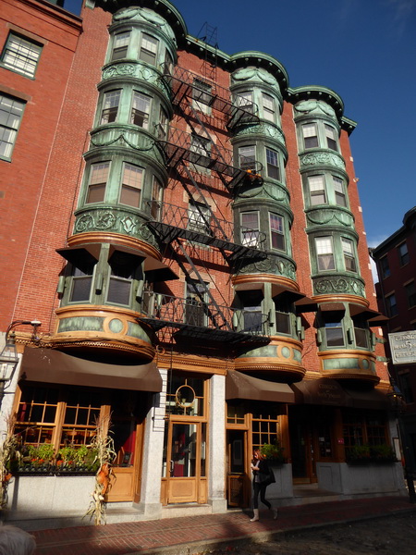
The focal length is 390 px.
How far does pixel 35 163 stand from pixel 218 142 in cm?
913

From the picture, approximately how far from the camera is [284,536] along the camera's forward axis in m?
10.8

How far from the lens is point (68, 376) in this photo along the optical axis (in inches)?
441

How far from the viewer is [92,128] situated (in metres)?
15.7

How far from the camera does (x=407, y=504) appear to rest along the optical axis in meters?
15.0

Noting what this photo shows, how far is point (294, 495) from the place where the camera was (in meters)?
15.0

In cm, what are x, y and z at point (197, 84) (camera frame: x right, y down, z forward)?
(-56, -1016, 2045)

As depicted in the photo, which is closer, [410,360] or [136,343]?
[410,360]

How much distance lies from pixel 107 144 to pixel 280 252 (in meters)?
8.38

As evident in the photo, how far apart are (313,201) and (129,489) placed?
16.1 m

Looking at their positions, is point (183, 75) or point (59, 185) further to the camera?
point (183, 75)

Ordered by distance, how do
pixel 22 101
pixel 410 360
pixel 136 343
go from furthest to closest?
1. pixel 22 101
2. pixel 136 343
3. pixel 410 360

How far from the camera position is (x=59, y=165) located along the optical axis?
47.8 ft

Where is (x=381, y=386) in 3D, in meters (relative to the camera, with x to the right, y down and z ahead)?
(8.65, 5.42, 19.38)

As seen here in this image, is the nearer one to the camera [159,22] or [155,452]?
[155,452]

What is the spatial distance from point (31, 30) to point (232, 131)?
9.93 m

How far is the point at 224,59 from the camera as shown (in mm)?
21812

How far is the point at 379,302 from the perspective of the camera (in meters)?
38.8

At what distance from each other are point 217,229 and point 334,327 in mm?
7180

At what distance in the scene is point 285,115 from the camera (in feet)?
76.0

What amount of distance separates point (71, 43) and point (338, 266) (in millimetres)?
15893

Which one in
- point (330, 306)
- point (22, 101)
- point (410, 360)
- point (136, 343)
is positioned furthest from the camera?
point (330, 306)

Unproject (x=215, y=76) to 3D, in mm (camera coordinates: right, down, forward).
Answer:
(433, -11067, 21359)
